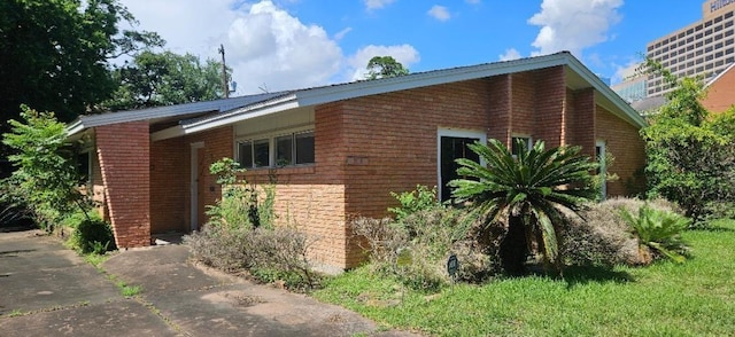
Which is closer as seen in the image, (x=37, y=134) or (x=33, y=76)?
(x=37, y=134)

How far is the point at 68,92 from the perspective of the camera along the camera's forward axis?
19.7 meters

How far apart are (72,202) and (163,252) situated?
3.15 metres

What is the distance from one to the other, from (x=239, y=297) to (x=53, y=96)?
17.2 meters

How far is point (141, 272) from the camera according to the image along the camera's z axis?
7.95 meters

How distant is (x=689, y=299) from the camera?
555cm

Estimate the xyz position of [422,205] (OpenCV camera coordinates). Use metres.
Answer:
(0.88, 0.60, 7.84)

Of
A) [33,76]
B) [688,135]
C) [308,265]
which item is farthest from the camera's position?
[33,76]

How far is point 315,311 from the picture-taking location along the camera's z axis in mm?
5699

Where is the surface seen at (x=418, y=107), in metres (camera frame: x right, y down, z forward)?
(0.92, -1.10, 8.76)

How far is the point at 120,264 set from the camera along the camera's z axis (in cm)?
865

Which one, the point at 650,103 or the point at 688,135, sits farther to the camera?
the point at 650,103

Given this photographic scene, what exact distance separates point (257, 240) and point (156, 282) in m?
1.61

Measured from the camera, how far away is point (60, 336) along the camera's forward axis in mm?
4914

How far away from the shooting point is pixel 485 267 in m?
6.75

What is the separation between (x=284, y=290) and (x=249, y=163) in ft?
14.6

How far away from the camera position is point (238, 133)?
35.5 feet

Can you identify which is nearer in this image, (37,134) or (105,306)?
(105,306)

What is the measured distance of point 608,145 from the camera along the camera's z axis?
1338 cm

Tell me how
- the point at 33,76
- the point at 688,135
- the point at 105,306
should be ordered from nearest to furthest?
the point at 105,306 < the point at 688,135 < the point at 33,76

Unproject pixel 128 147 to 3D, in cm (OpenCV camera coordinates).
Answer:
(-498, -44, 1014)

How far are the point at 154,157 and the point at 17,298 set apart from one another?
6.75 meters

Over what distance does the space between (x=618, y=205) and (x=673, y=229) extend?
77.6 inches
